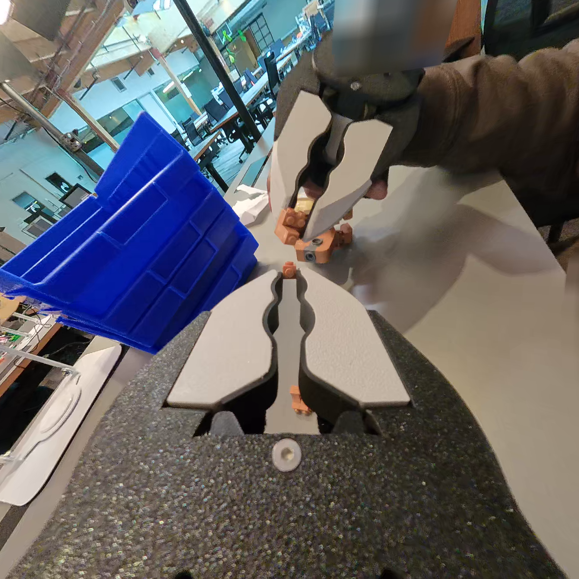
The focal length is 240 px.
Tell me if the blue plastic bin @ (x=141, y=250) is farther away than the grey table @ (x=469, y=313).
Yes.
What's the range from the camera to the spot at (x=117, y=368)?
It's 16 inches away.
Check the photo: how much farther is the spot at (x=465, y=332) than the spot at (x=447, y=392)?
The gap is 5 inches.
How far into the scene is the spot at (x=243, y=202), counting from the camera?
I'd estimate 23 inches.
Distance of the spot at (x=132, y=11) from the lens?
Roughly 162 inches from the viewpoint.
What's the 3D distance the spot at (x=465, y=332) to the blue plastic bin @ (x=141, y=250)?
Around 12 inches.
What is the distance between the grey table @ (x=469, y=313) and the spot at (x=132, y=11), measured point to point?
About 265 inches, straight-line.
